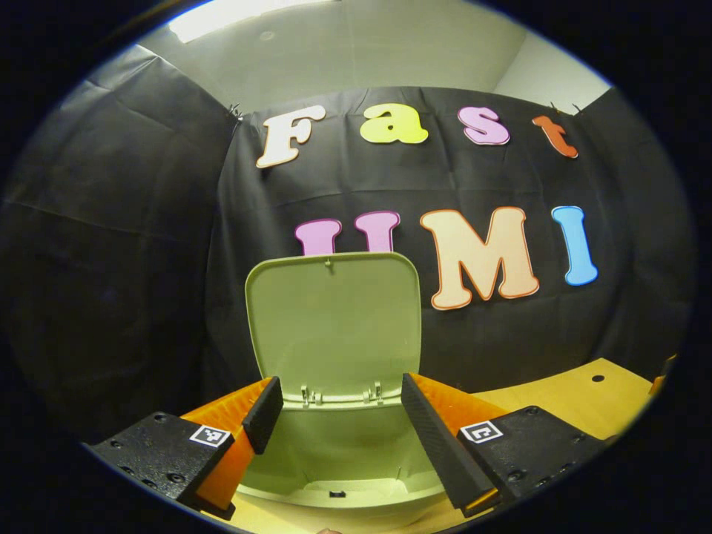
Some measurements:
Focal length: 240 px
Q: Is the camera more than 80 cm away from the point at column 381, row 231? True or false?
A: false
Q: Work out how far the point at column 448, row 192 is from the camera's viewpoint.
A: The depth is 62.4 cm.
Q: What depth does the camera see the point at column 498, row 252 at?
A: 57.9 cm, roughly.
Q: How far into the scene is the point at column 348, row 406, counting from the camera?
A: 24.7 cm from the camera.
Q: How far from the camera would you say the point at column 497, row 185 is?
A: Looks like 59.7 cm.
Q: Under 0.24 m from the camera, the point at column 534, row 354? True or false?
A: false
